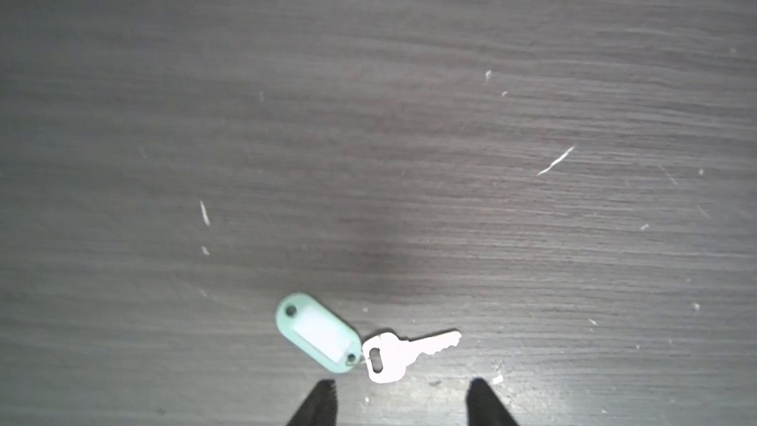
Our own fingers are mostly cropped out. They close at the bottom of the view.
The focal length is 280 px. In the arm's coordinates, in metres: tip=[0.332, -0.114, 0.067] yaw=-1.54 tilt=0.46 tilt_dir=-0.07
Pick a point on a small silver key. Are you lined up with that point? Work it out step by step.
Small silver key: pixel (406, 351)
Spot straight below the gripper: (390, 337)
Offset right in the picture ≈ 0.009 m
Offset up in the picture ≈ -0.007 m
Picture right, in the arm's axes = (cos(yaw), sin(yaw)) = (cos(-1.54), sin(-1.54)) = (0.031, -1.000)
Picture up, in the arm's axes = (-sin(yaw), cos(yaw)) = (1.000, 0.031)
Move = offset right · picture right + offset up · picture up = 0.009 · (0.031, -1.000) + (-0.007) · (1.000, 0.031) = (-0.007, -0.009) m
New position = tip + move = (0.332, -0.114) + (-0.007, -0.009) = (0.325, -0.123) m
Length of the move = √((-0.007)² + (-0.009)²) = 0.011 m
Lined up (within 0.02 m)? 0.011 < 0.02, so yes
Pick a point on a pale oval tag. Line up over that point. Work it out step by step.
Pale oval tag: pixel (318, 334)
Spot straight below the gripper: (390, 337)
Offset right in the picture ≈ -0.038 m
Offset up in the picture ≈ 0.003 m
Picture right, in the arm's axes = (cos(yaw), sin(yaw)) = (cos(-1.54), sin(-1.54)) = (0.031, -1.000)
Picture up, in the arm's axes = (-sin(yaw), cos(yaw)) = (1.000, 0.031)
Move = offset right · picture right + offset up · picture up = -0.038 · (0.031, -1.000) + 0.003 · (1.000, 0.031) = (0.002, 0.038) m
New position = tip + move = (0.332, -0.114) + (0.002, 0.038) = (0.334, -0.076) m
Length of the move = √(0.002² + 0.038²) = 0.038 m
Lined up before the move (within 0.02 m)? 0.038 ≥ 0.02, so no
